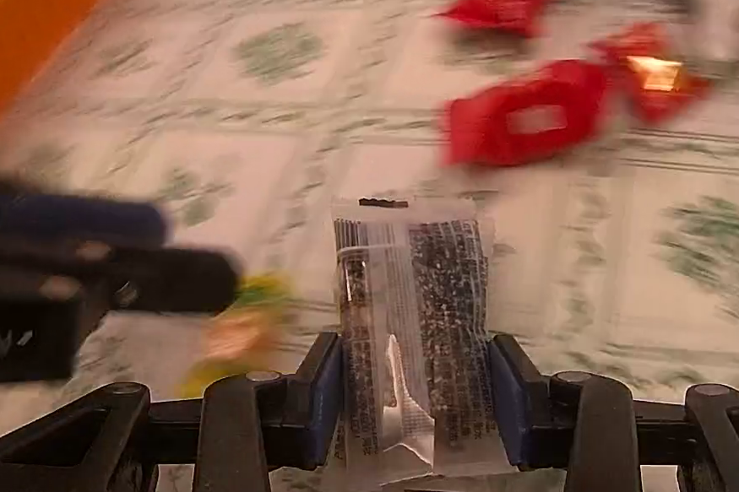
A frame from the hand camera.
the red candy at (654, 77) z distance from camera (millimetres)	217
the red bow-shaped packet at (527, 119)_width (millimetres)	29
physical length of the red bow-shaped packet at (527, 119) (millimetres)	59
